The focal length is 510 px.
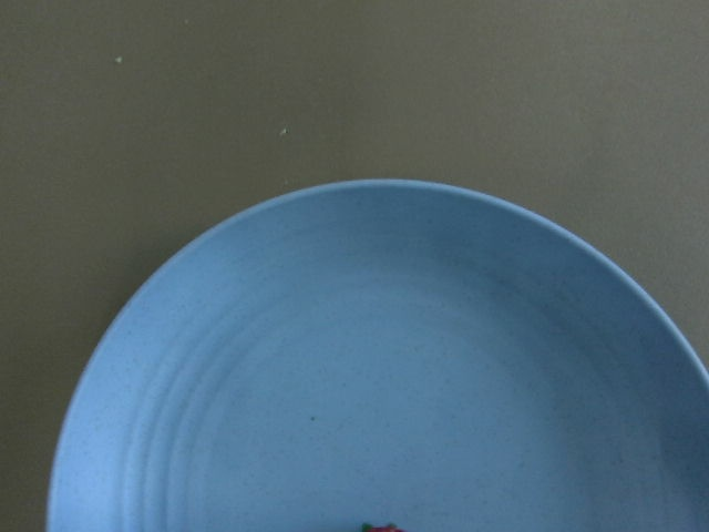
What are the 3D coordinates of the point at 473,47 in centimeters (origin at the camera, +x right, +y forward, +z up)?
(5.2, 22.8, 9.7)

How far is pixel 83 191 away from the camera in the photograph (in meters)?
0.247

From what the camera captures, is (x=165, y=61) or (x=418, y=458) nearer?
(x=418, y=458)

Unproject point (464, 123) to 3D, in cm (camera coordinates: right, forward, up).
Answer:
(4.7, 22.4, 6.1)

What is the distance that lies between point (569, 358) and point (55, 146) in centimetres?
25.5

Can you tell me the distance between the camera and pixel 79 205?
0.246 meters

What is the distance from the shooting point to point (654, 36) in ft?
0.712

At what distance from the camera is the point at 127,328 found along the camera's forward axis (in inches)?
7.79

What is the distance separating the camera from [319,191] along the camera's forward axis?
19.2 centimetres

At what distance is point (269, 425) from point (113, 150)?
15.0 centimetres

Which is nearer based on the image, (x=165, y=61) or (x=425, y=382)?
(x=425, y=382)

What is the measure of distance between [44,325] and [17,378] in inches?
1.09

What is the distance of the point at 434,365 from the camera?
8.20 inches

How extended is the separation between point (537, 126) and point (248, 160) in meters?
0.129

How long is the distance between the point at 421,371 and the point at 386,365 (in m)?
0.015

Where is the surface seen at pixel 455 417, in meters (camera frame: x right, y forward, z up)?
(0.040, 0.205, -0.061)

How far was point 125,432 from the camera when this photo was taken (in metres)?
0.206

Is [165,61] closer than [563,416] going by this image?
No

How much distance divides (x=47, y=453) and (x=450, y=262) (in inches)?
7.86

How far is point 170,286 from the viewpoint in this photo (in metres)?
0.198

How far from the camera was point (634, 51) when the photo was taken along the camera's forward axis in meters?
0.217
